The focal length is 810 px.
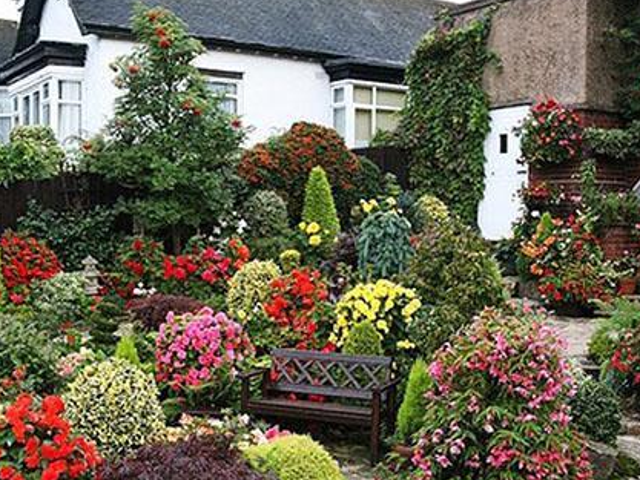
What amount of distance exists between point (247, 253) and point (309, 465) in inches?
261

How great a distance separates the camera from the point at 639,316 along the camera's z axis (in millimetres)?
7912

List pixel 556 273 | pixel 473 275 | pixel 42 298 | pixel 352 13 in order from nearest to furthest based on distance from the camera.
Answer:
pixel 473 275 → pixel 42 298 → pixel 556 273 → pixel 352 13

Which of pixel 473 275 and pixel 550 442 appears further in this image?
pixel 473 275

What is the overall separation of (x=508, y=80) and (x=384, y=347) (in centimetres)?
866

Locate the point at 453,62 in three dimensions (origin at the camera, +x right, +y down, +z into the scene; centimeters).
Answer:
(234, -314, 1456)

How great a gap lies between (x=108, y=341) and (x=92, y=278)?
4.30 meters

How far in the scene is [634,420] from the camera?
640 cm

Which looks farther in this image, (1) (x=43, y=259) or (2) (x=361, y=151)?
(2) (x=361, y=151)

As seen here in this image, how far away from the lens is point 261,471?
396 centimetres

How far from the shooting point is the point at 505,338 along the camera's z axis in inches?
191

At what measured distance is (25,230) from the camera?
11.7 m

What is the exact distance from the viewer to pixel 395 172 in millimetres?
15593

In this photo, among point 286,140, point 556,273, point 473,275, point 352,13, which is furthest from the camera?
point 352,13

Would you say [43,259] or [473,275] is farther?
[43,259]

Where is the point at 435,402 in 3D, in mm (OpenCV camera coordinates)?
(717, 1021, 5095)

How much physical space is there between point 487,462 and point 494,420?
24 cm

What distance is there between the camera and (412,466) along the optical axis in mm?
5101

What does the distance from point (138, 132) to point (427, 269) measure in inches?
264

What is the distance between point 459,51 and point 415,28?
8940mm

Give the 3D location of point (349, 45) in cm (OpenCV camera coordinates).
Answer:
(69, -476, 1999)

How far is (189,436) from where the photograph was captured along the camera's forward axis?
431cm

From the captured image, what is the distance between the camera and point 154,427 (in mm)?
4523
